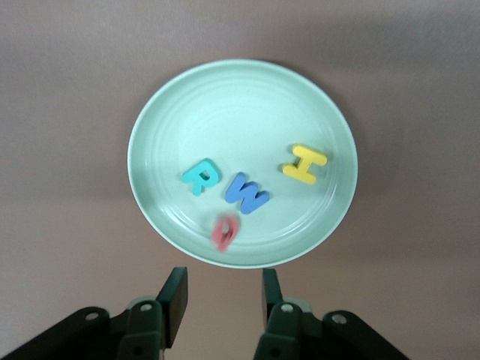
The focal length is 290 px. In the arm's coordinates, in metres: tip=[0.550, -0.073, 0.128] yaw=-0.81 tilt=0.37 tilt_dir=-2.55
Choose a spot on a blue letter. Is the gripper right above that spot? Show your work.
Blue letter: at (246, 193)
Spot straight below the gripper: (239, 190)
Error right in the picture ≈ 0.006 m
Error up in the picture ≈ -0.003 m
Picture right, in the arm's axes = (cos(yaw), sin(yaw)) = (cos(-0.81), sin(-0.81)) = (0.689, -0.724)
Picture up, in the arm's axes = (-sin(yaw), cos(yaw)) = (0.724, 0.689)
Move = error right · picture right + error up · picture up = 0.006 · (0.689, -0.724) + (-0.003) · (0.724, 0.689) = (0.002, -0.006) m
New position = tip + move = (0.550, -0.073) + (0.002, -0.006) = (0.552, -0.079) m
Length of the move = √(0.002² + (-0.006)²) = 0.006 m
Lined up (within 0.02 m)? 0.006 < 0.02, so yes
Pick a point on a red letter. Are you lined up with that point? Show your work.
Red letter: at (226, 232)
Spot straight below the gripper: (239, 190)
Error right in the picture ≈ -0.015 m
Error up in the picture ≈ -0.049 m
Picture right, in the arm's axes = (cos(yaw), sin(yaw)) = (cos(-0.81), sin(-0.81)) = (0.689, -0.724)
Picture up, in the arm's axes = (-sin(yaw), cos(yaw)) = (0.724, 0.689)
Move = error right · picture right + error up · picture up = -0.015 · (0.689, -0.724) + (-0.049) · (0.724, 0.689) = (-0.046, -0.023) m
New position = tip + move = (0.550, -0.073) + (-0.046, -0.023) = (0.504, -0.096) m
Length of the move = √((-0.046)² + (-0.023)²) = 0.051 m
Lined up (within 0.02 m)? 0.051 ≥ 0.02, so no
